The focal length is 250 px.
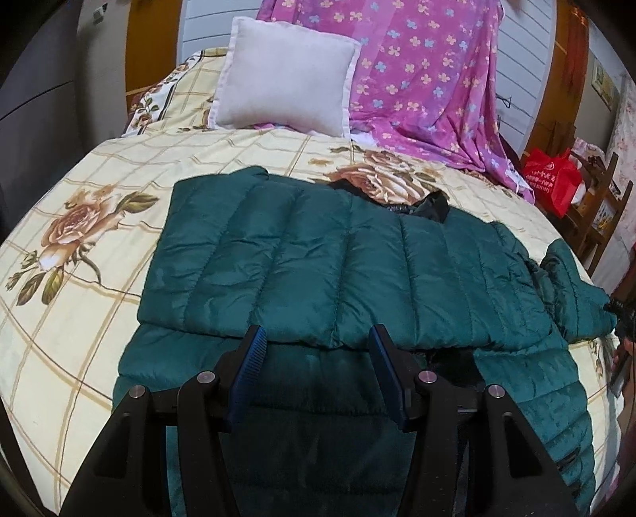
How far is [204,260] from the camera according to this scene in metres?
0.16

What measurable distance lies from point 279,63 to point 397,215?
1.937ft

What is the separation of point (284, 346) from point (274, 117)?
0.64m

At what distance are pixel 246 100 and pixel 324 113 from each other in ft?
0.73

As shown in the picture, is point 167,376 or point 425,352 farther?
point 425,352

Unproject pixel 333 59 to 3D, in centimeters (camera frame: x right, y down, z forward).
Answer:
(4.4, -59.9, 51.7)

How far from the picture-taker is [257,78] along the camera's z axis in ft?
1.63

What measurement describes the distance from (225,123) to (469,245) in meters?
0.66

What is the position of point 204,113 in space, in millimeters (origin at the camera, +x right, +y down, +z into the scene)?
(-339, -456, 567)

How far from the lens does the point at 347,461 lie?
9.6 centimetres

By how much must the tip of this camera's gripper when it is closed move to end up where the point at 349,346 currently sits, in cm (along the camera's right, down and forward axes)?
(1.9, 1.3, 1.1)

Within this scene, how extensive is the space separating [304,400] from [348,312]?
5.8 centimetres

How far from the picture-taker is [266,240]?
0.17 meters

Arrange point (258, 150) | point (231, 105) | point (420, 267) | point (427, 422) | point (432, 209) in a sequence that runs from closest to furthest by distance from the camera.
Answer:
point (427, 422)
point (420, 267)
point (432, 209)
point (258, 150)
point (231, 105)

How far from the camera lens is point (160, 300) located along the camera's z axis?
14.0 cm

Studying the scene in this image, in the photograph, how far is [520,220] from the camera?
44.2 cm

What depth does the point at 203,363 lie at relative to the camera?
0.405 feet

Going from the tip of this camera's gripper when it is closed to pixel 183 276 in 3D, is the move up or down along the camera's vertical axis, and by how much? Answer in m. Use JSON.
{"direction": "up", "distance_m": 0.028}

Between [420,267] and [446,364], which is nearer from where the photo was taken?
[446,364]

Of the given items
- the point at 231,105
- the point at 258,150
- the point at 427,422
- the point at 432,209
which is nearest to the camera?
the point at 427,422

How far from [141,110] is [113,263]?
0.72m

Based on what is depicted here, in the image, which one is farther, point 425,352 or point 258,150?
point 258,150

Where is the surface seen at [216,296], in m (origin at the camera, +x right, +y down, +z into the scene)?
(-0.064, 0.018, 0.143)

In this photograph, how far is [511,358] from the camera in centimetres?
15.4

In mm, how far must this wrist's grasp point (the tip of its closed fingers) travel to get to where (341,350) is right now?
27

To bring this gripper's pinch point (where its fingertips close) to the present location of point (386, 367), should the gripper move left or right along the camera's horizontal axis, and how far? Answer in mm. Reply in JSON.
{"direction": "right", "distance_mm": 27}

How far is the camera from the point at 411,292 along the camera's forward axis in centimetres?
15.8
